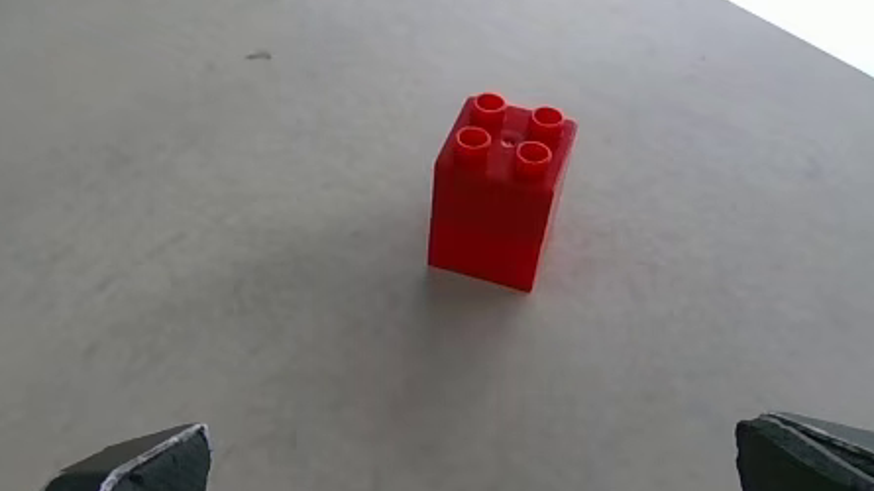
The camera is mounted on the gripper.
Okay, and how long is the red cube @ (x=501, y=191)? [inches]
Judging from the image, the red cube @ (x=501, y=191) is about 1.8 in long.

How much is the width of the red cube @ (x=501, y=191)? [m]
To fit around the red cube @ (x=501, y=191), the fingers should spread 0.031 m.

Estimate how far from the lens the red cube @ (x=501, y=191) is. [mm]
The red cube @ (x=501, y=191) sits 188 mm from the camera.

